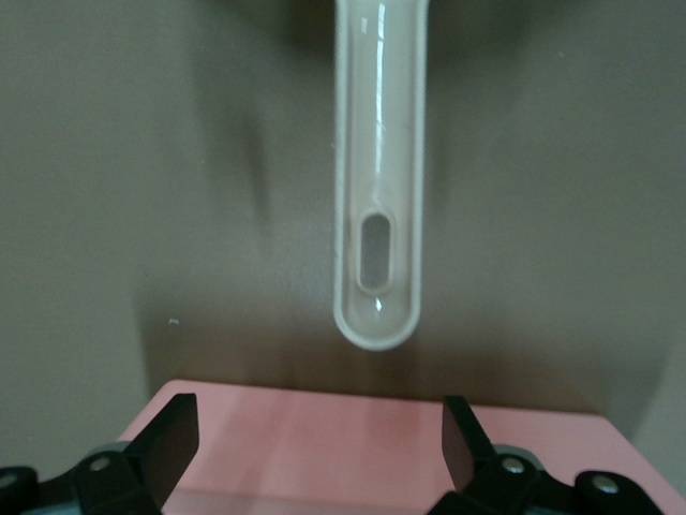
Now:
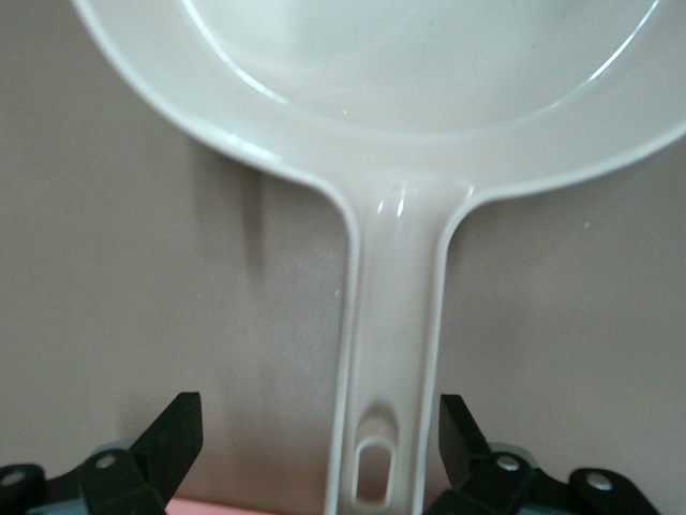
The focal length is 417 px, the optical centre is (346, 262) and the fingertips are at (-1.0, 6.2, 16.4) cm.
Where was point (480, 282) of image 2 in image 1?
[464, 122]
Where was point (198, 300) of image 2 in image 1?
[201, 167]
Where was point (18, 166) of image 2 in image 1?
[22, 37]
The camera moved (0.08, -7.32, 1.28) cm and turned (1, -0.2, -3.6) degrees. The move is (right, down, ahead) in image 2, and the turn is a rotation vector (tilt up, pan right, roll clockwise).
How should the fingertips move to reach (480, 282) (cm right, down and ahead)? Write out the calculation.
In image 1: (464, 122)
Lens distortion: small
Corrected for the turn = (464, 122) rotated by (-1, 0.2, 3.6) degrees = (473, 138)
Shift in y = 138 - 282 = -144 px
Pixels from centre = 138 - 262 = -124 px
Depth = (focal length * move down - pixels from centre * move ahead) / shift = (417 * (-7.32) - (-124) * 1.28) / (-144) = (-3052.44 - (-158.72)) / (-144) = -2893.72 / (-144) = 20.1 cm
Right of the camera = (x - centre x) * depth / focal length = (480 - 346) * 20.1 / 417 = 6.5 cm
Down from the camera = (y - centre y) * depth / focal length = (282 - 262) * 20.1 / 417 = 1.0 cm
From the fingertips = (right, down, depth) - fingertips = (6.5, 1.0, 20.1) - (-1.0, 6.2, 16.4) = (7.5, -5.2, 3.7) cm
If I closed now, would that point be between the fingertips? no
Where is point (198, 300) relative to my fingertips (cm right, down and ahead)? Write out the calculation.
In image 1: (201, 167)
Lens distortion: small
Corrected for the turn = (201, 167) rotated by (-1, 0.2, 3.6) degrees = (209, 166)
Shift in y = 166 - 300 = -134 px
Pixels from centre = 166 - 262 = -96 px
Depth = (focal length * move down - pixels from centre * move ahead) / shift = (417 * (-7.32) - (-96) * 1.28) / (-134) = (-3052.44 - (-122.88)) / (-134) = -2929.56 / (-134) = 21.9 cm
Right of the camera = (x - centre x) * depth / focal length = (198 - 346) * 21.9 / 417 = -7.8 cm
Down from the camera = (y - centre y) * depth / focal length = (300 - 262) * 21.9 / 417 = 2.0 cm
From the fingertips = (right, down, depth) - fingertips = (-7.8, 2.0, 21.9) - (-1.0, 6.2, 16.4) = (-6.8, -4.2, 5.5) cm
If I closed now, would that point be between the fingertips? no
